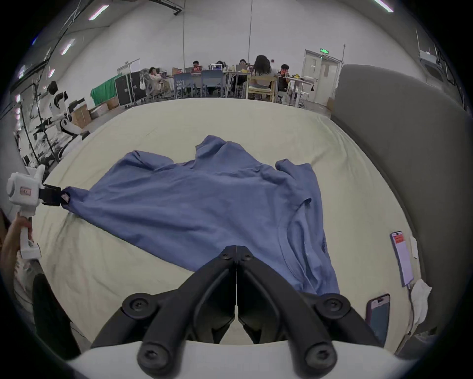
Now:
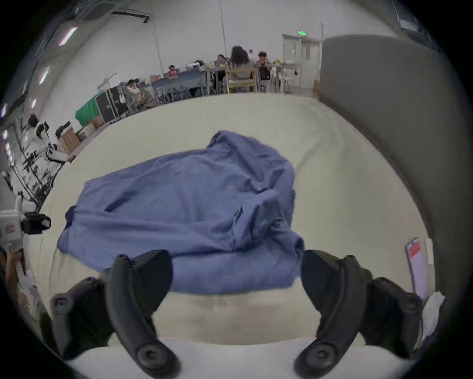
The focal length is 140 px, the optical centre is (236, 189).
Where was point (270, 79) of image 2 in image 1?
[287, 91]
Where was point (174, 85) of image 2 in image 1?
[195, 81]
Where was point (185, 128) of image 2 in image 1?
[219, 122]
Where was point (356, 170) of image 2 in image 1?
[352, 175]
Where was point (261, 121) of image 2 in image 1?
[282, 128]
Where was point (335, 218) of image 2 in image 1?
[333, 200]
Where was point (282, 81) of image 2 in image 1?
[298, 94]
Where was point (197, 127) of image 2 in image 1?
[230, 123]
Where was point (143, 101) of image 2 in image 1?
[162, 91]
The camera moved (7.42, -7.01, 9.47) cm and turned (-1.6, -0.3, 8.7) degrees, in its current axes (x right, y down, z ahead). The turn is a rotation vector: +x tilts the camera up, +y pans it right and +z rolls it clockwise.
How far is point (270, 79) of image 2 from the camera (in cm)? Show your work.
Match in image 1: (287, 91)
Lens distortion: too large to triangulate
Depth by eye ≈ 296.9 cm
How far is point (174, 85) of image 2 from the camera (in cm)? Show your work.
Match in image 1: (195, 81)
Lens distortion: too large to triangulate
Depth by eye ≈ 246.4 cm
